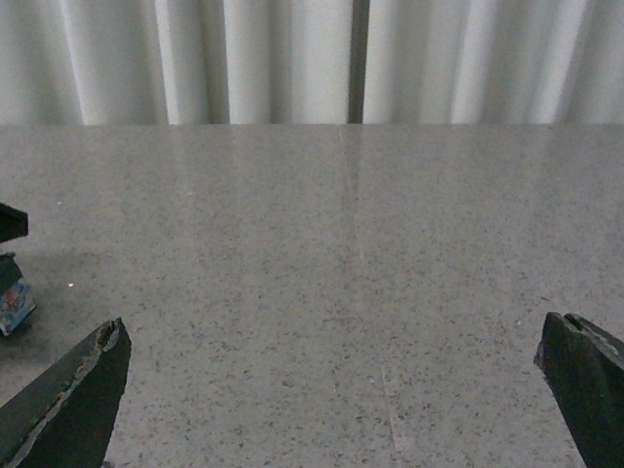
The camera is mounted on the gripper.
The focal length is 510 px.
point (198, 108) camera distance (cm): 68
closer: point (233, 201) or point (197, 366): point (197, 366)
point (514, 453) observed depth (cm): 26
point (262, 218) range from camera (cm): 45
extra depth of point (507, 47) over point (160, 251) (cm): 25
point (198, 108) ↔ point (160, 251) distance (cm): 33
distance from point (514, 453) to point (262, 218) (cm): 27
